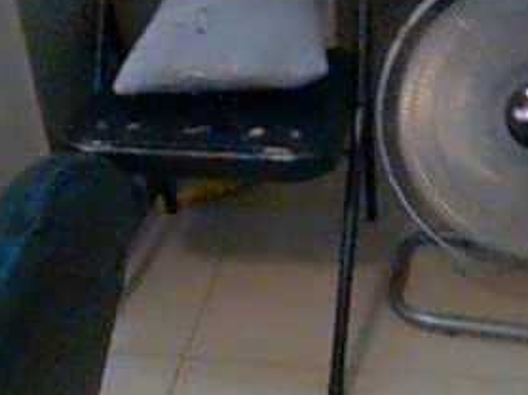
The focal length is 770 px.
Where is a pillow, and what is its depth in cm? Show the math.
Pixel: (238, 25)
Edges: (145, 30), (323, 23)
Size in the image = √((323 − 145)² + (30 − 23)²) = 178 px
True size ≈ 23.7 cm
Depth = focal length × true size / size in the image = 770 × 23.7 / 178 = 102.5 cm
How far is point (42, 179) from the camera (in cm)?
8.4
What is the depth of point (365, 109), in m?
1.064
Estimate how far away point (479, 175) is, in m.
1.052
